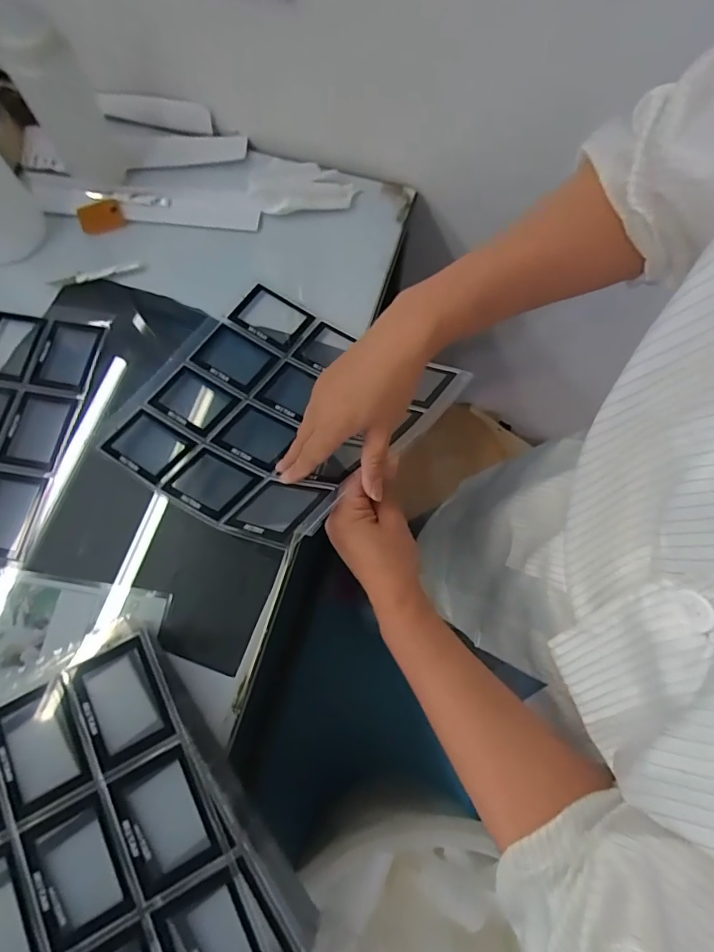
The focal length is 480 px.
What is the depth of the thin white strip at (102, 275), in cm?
57.7
